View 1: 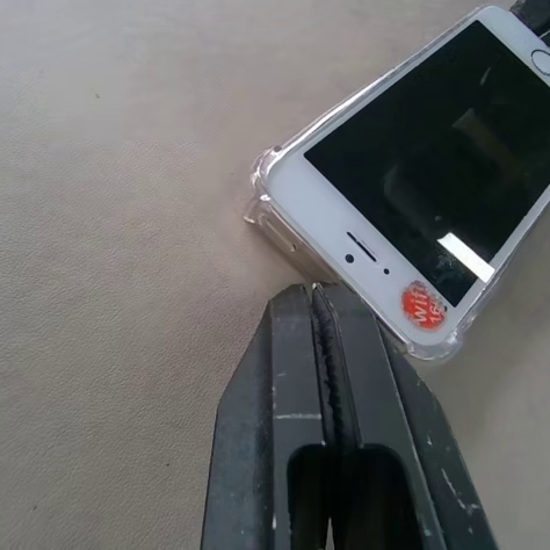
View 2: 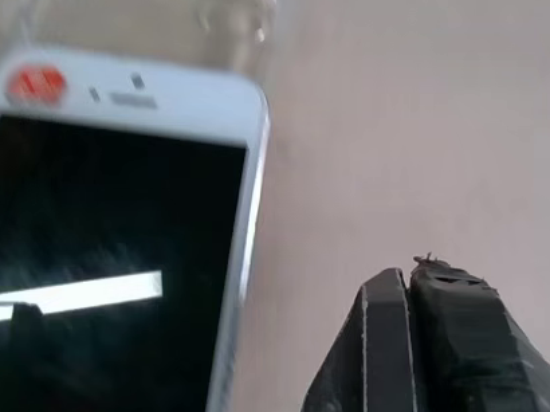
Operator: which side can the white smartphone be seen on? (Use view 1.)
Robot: right
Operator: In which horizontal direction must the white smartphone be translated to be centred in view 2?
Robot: right
